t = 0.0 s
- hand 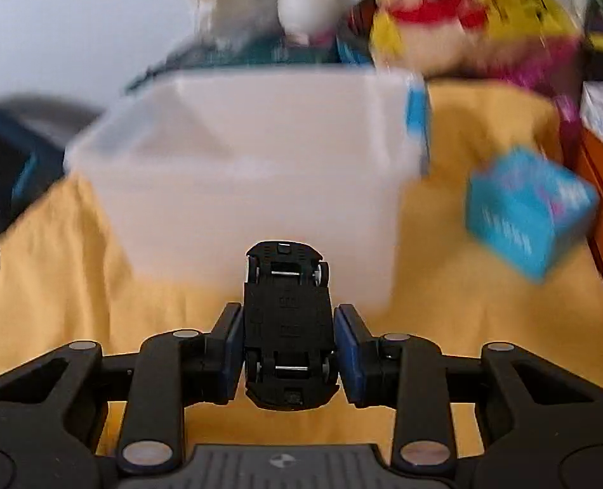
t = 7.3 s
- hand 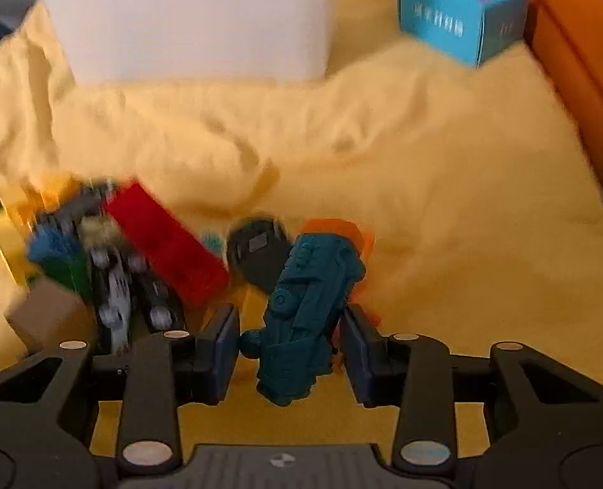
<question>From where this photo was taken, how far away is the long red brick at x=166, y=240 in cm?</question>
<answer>22.4 cm</answer>
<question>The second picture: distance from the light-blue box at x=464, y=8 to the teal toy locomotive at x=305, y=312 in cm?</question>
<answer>34.8 cm</answer>
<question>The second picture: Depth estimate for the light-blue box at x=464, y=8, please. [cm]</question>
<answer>35.7 cm</answer>
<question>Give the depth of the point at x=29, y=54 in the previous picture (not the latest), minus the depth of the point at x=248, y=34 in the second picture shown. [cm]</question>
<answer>57.3 cm</answer>
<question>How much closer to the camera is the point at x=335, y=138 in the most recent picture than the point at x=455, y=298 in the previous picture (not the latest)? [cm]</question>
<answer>5.6 cm</answer>
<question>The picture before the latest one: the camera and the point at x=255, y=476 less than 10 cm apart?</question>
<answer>Yep</answer>
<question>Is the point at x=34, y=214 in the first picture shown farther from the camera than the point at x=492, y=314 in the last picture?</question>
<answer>Yep</answer>
